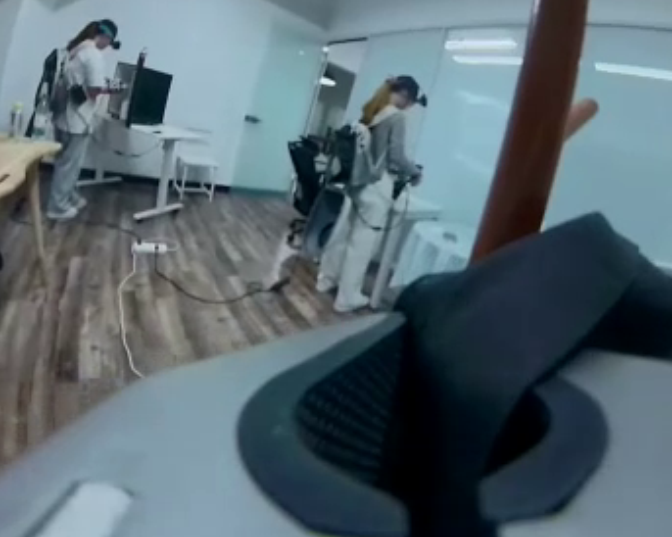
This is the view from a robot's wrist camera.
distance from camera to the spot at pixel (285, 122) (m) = 3.83
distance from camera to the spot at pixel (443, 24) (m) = 2.06
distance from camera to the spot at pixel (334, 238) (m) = 2.03
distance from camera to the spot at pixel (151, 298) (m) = 1.77
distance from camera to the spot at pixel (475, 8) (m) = 1.78
